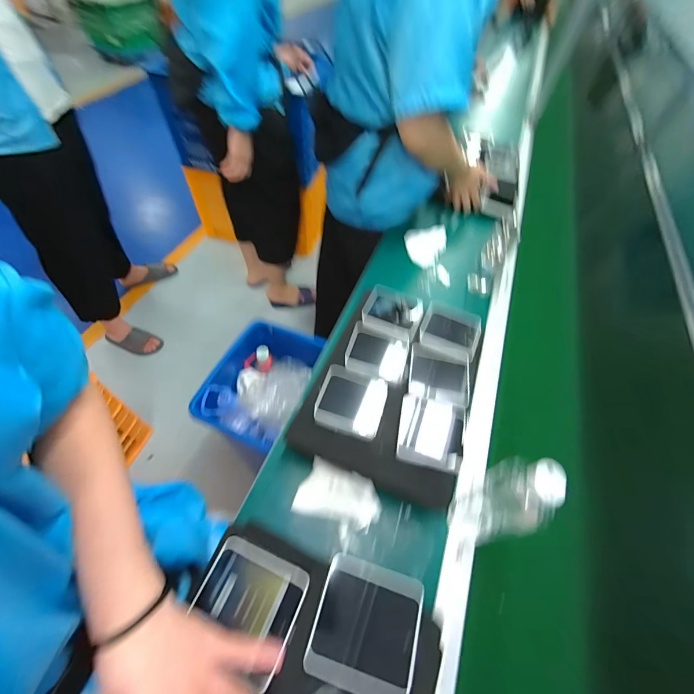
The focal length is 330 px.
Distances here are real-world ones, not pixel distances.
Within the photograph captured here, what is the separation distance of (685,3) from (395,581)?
5.952 ft

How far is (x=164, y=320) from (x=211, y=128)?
100.5 cm

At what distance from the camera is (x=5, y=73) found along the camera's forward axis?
865 millimetres

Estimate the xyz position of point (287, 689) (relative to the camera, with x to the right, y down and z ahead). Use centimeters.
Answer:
(-5.5, 31.4, 30.5)

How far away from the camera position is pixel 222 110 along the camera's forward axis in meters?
0.920

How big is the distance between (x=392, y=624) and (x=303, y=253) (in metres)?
1.909

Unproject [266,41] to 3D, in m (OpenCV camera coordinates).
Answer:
(-0.223, -0.848, 0.925)

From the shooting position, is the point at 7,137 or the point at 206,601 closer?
the point at 206,601

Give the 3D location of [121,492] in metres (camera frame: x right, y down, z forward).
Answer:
(-0.185, 0.120, 0.273)

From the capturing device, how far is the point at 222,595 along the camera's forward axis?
1.066ft

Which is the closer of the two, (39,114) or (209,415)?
(209,415)

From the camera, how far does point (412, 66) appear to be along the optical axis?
0.586m

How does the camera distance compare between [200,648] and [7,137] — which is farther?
[7,137]

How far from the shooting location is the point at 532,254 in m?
1.085

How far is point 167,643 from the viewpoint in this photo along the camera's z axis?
25.3 centimetres

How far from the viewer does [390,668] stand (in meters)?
0.304

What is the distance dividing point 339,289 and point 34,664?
0.947m

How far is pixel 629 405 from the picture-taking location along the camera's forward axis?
3.697ft

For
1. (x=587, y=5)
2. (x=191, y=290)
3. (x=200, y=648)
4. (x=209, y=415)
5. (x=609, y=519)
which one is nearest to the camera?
(x=200, y=648)

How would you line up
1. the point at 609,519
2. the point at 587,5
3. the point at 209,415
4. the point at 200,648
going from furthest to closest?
the point at 587,5 → the point at 609,519 → the point at 209,415 → the point at 200,648

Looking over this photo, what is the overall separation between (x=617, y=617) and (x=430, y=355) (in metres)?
0.966

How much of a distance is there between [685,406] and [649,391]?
9.6 centimetres

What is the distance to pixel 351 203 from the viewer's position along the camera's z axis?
87.4cm
